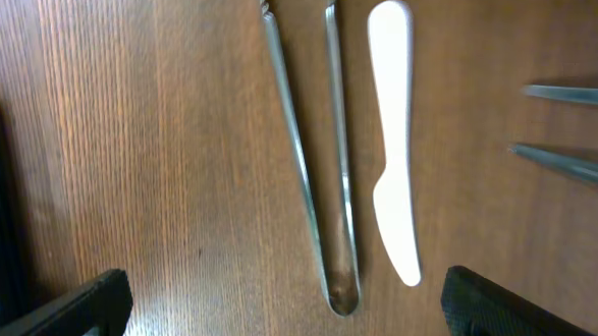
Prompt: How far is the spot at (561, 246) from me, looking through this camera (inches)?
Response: 9.1 inches

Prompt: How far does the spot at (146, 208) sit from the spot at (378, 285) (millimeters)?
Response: 158 millimeters

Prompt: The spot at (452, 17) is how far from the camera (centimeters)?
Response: 19.3 centimeters

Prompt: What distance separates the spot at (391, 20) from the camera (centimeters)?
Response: 18.6 centimeters

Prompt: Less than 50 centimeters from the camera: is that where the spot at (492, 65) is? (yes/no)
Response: yes

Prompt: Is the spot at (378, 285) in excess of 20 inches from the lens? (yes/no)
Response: no

